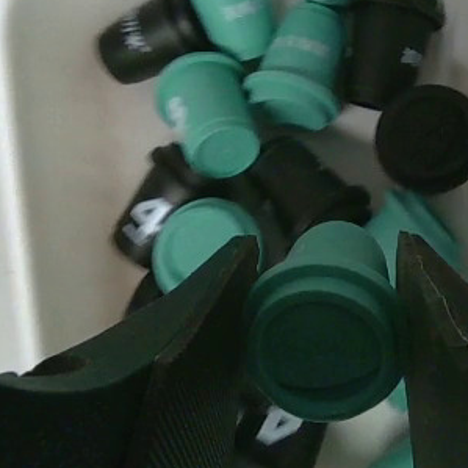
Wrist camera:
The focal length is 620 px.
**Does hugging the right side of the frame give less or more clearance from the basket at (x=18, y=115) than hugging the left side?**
more

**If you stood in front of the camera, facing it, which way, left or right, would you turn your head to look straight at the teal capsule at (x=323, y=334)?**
left

